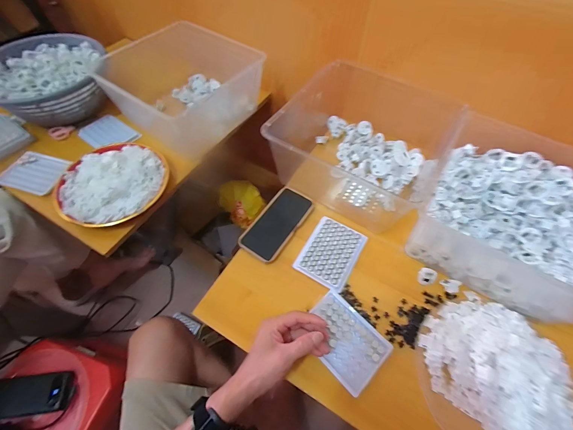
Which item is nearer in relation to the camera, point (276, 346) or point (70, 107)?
point (276, 346)

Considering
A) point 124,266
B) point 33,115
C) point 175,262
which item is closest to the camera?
point 33,115

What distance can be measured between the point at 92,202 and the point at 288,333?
42.8 centimetres

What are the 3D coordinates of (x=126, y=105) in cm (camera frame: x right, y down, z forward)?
(-36.1, -24.7, 61.4)

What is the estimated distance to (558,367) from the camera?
1.268ft

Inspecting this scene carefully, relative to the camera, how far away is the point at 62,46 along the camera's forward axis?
61.7 cm

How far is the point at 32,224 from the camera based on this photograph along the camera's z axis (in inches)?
21.06

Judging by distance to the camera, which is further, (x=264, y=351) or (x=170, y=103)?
(x=170, y=103)

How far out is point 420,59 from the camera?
1.738 feet

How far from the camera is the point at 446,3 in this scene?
1.475 ft

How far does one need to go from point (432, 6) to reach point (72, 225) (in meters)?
0.74

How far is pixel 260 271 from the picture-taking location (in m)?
0.51

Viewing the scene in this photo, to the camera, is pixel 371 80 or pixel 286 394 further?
pixel 286 394

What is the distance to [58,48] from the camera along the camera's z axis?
611mm

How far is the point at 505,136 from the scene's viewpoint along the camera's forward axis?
0.52m

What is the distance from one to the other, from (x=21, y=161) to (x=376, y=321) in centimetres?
73.9

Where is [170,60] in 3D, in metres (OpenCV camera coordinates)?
(-0.300, -0.398, 0.702)

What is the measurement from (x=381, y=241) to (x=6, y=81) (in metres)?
0.80

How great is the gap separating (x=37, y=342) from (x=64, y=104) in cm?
49.7

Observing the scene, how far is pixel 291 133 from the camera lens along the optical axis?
0.70 metres

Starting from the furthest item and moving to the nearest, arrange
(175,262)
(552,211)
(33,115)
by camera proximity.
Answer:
(175,262) > (33,115) > (552,211)

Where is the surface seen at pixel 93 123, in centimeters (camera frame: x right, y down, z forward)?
(-45.0, -21.3, 63.4)

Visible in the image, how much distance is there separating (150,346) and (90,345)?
34.2 cm
